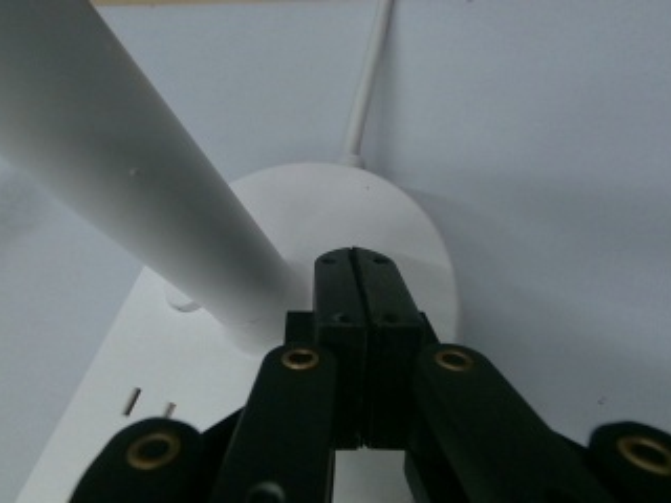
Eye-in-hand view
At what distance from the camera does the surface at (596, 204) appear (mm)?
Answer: The depth is 144 millimetres.
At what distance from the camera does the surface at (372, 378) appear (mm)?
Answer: The depth is 73 millimetres.
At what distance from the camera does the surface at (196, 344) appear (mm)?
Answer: The depth is 124 millimetres.
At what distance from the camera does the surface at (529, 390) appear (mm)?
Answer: The depth is 126 millimetres.
